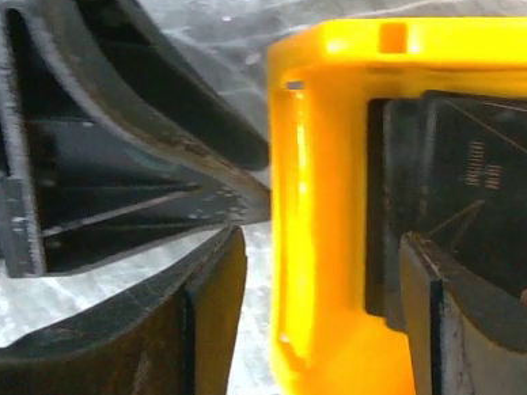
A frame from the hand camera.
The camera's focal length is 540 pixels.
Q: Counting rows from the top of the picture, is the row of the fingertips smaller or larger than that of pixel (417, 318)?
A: smaller
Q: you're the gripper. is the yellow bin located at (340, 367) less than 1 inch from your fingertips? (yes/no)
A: no
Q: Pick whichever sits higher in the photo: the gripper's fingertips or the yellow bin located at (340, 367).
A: the gripper's fingertips
